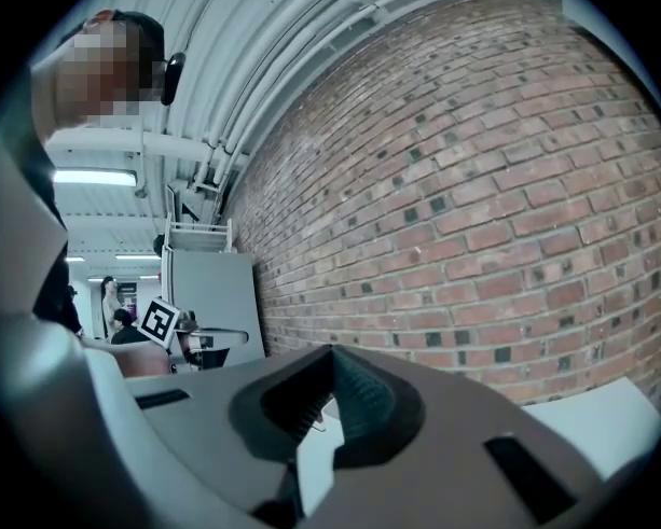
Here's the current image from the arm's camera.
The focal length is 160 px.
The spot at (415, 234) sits 41.0 cm from the camera.
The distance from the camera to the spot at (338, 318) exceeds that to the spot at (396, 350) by 16.3 cm.
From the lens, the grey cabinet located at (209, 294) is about 80.7 cm away.
